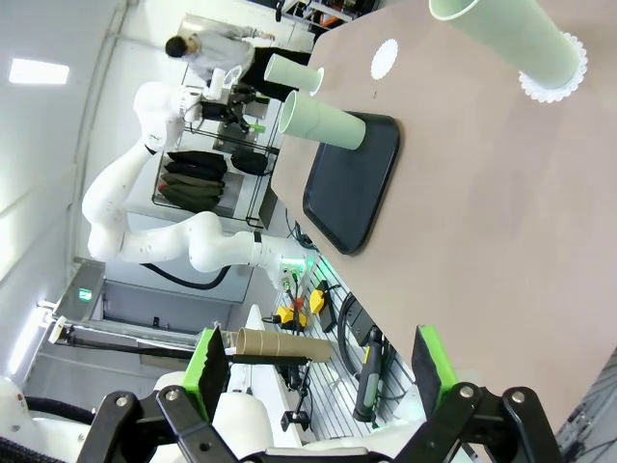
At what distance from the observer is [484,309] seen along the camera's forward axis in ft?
1.146

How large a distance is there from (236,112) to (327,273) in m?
0.525

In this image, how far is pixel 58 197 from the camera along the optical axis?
3309mm

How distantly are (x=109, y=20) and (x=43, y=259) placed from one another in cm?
294.3

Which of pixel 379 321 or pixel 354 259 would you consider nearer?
pixel 379 321

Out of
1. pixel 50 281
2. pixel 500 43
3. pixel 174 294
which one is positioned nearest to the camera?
pixel 500 43

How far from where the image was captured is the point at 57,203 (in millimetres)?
3303

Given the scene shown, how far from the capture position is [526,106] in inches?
12.80

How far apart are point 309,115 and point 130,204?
4284mm

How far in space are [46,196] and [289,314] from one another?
11.149 ft

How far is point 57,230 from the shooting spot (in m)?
3.491

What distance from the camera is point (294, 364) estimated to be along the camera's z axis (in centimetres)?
85.8

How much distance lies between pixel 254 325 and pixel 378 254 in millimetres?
963

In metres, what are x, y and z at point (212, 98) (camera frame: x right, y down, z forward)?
(-0.226, -0.335, 0.753)

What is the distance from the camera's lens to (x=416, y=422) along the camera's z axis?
549mm

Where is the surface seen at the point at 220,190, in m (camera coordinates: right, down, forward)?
(-1.092, -0.633, 4.188)

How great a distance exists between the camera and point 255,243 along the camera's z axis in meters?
1.116

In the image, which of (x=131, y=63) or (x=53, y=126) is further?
(x=131, y=63)

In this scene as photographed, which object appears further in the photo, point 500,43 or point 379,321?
point 379,321

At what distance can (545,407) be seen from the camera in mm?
248

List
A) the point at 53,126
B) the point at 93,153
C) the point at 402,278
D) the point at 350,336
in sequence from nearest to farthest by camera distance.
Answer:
the point at 402,278
the point at 350,336
the point at 53,126
the point at 93,153

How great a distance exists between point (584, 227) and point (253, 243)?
0.964m

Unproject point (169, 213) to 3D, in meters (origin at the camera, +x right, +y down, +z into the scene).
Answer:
(-1.815, -0.367, 4.293)
